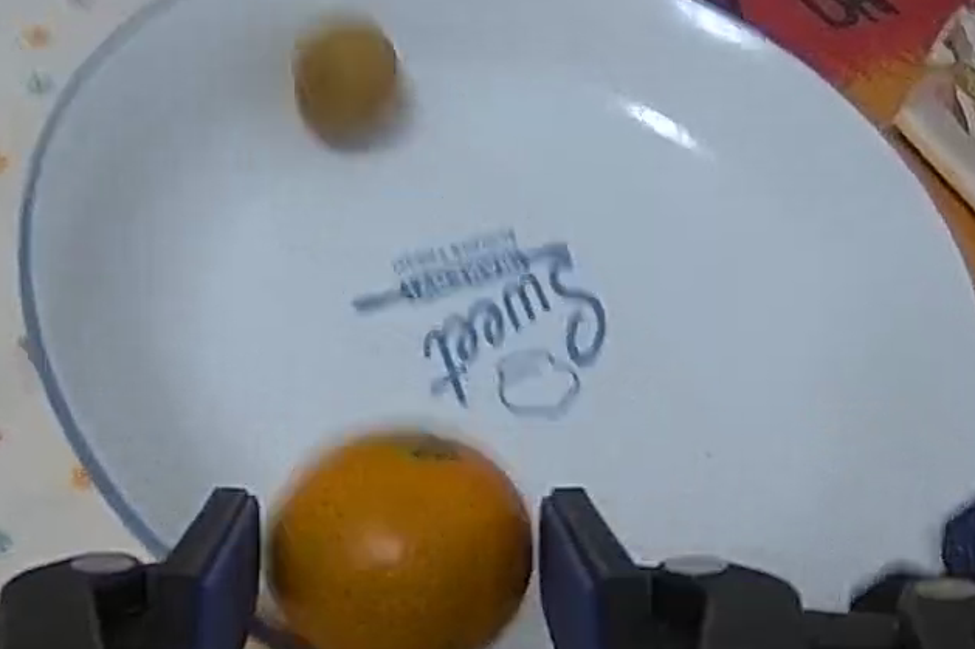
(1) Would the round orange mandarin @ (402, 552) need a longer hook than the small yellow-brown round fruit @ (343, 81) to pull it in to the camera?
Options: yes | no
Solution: no
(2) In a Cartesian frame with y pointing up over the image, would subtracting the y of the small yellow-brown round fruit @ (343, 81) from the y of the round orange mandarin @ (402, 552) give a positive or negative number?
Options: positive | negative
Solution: negative
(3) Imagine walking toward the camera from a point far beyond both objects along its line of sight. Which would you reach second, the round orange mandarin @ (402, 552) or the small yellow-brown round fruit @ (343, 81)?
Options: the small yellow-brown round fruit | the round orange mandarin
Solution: the round orange mandarin
